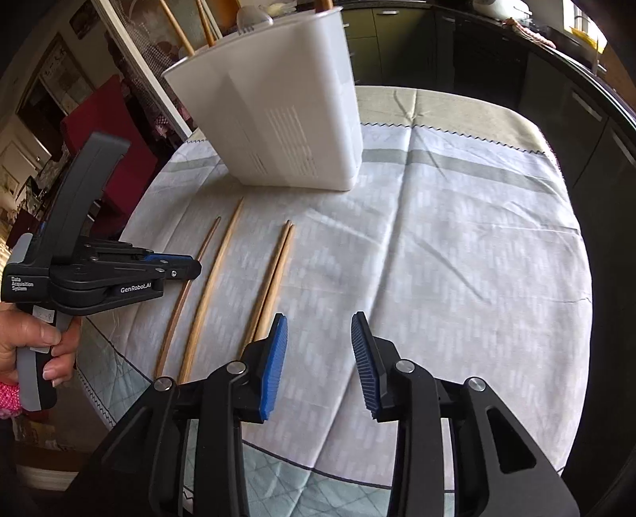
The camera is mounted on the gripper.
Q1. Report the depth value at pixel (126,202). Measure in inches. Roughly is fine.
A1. 31in

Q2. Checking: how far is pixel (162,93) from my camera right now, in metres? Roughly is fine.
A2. 0.57m

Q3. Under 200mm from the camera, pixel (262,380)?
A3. Yep

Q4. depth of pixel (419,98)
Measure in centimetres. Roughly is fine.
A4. 27cm

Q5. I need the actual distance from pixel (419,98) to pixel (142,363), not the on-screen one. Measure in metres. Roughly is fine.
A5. 0.48m

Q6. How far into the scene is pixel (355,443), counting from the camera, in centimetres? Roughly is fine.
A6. 13cm

